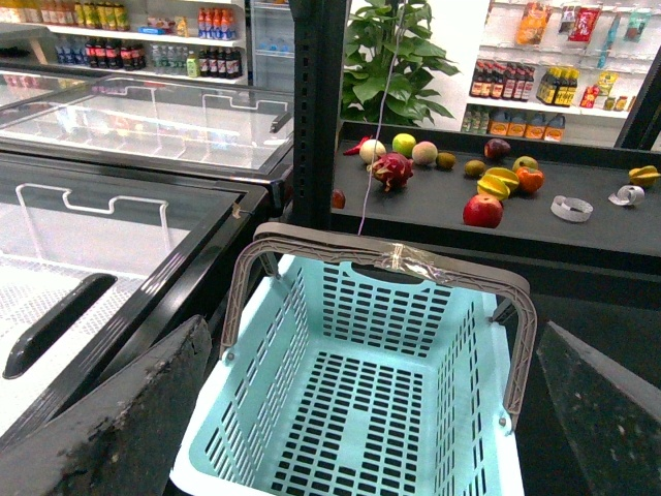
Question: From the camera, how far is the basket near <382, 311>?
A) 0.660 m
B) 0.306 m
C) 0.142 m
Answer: A) 0.660 m

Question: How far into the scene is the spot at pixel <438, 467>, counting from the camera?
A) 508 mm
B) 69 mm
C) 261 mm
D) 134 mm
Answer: A) 508 mm

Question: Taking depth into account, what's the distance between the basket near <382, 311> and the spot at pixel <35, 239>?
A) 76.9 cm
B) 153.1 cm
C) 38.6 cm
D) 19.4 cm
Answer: A) 76.9 cm

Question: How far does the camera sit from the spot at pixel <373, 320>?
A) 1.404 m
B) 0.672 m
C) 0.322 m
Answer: B) 0.672 m

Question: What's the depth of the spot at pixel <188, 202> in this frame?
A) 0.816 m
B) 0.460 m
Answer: A) 0.816 m

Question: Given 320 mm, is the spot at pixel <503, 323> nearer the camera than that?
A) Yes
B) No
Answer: B) No

